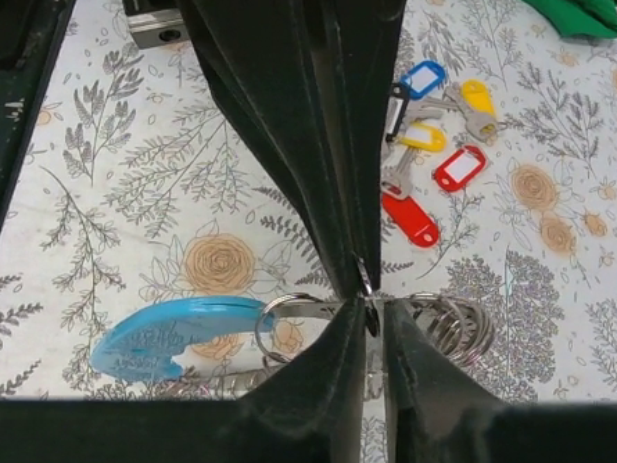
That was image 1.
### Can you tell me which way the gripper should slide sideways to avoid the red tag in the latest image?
Left.

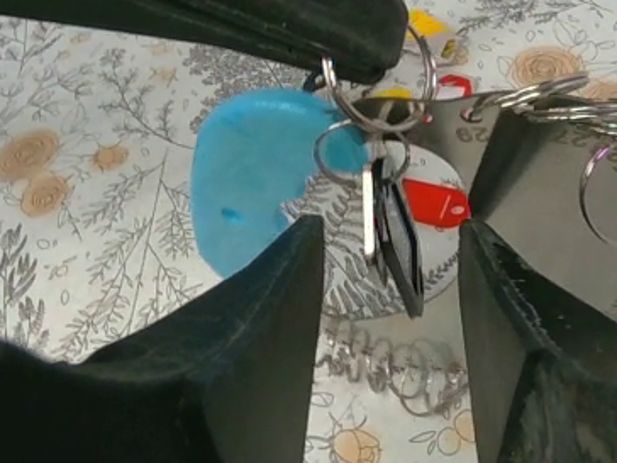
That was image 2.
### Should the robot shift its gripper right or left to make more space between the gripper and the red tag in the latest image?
Left.

